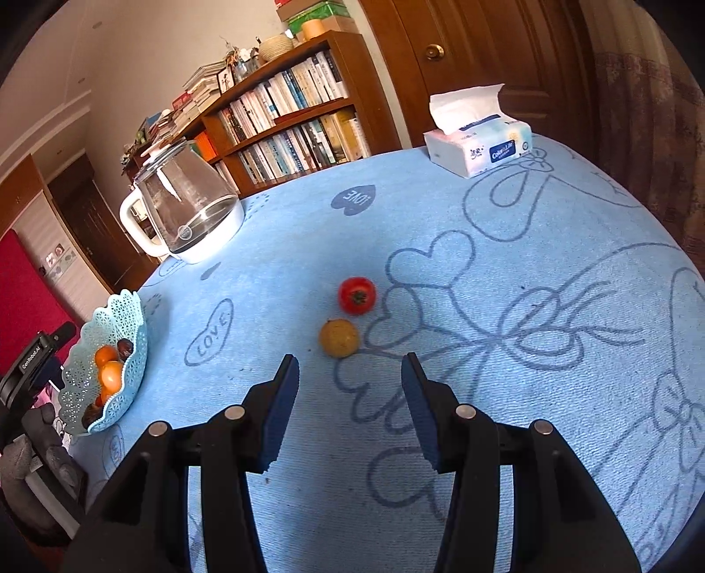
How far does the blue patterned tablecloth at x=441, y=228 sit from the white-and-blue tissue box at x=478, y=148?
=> approx. 0.131m
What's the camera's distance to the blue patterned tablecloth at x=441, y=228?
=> approx. 0.233m
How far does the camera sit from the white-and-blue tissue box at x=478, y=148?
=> approx. 0.260m
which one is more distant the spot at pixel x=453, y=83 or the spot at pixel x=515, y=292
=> the spot at pixel x=453, y=83
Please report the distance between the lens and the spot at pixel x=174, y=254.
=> approx. 0.393m
